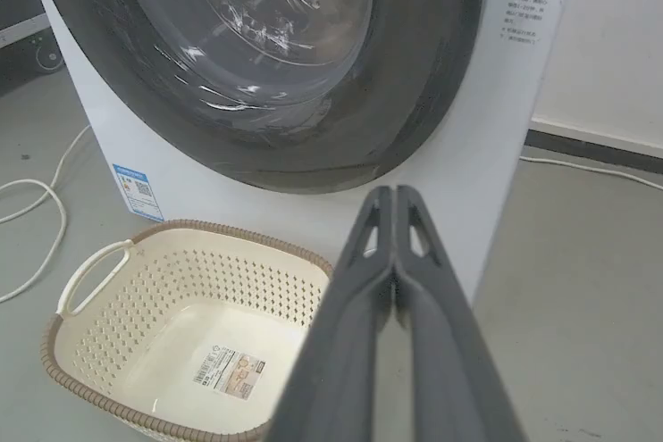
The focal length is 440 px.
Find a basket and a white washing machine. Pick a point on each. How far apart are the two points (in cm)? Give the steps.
Basket: pixel (172, 348), depth: about 60.8 cm
White washing machine: pixel (303, 2), depth: about 45.4 cm
Offset across the image: about 47.4 cm
Depth offset = 60.8 - 45.4 = 15.4 cm
Distance = sqrt(offset across the image^2 + depth offset^2) = sqrt(47.4^2 + 15.4^2) = 49.8 cm
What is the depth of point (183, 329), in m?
0.633
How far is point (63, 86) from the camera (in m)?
1.185
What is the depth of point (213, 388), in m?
0.567
